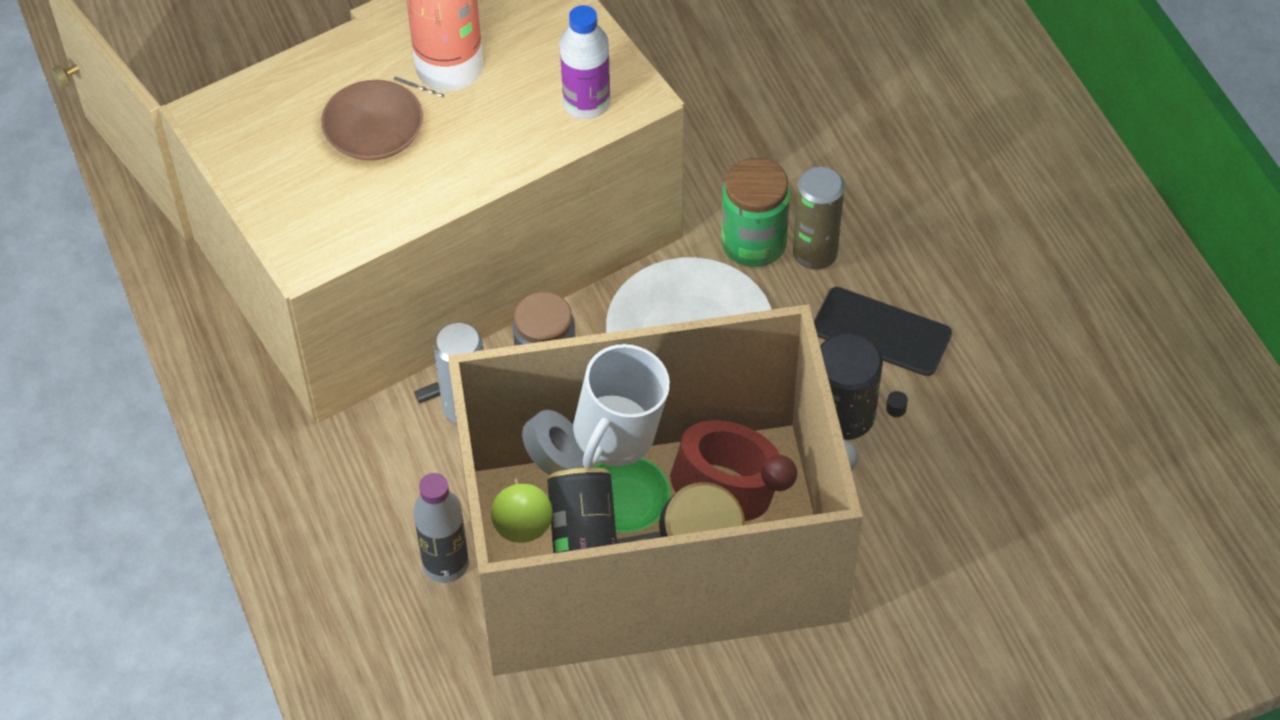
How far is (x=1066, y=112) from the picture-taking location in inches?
114.10

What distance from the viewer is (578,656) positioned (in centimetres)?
247.2

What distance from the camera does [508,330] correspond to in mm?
2723

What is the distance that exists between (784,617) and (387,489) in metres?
0.466

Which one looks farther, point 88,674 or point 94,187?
point 88,674

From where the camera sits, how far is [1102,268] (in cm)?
276.5

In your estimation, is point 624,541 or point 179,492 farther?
point 179,492

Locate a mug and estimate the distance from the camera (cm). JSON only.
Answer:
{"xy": [620, 405], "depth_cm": 247.4}

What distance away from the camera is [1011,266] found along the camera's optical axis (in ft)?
9.081

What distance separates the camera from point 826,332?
8.883 feet

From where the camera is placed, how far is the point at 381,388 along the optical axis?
267.4 cm

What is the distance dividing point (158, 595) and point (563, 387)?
117.5 centimetres

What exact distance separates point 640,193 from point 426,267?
277 millimetres

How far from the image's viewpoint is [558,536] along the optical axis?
2397 millimetres

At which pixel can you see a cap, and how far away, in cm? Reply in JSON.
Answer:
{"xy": [896, 404], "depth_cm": 263.8}

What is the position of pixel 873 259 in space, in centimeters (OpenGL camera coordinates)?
(27.4, 11.8, -277.5)

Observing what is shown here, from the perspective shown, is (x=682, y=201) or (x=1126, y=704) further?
(x=682, y=201)

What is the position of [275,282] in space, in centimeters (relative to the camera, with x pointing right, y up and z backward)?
(-38.0, 8.1, -246.9)

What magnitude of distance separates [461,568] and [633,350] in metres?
0.323
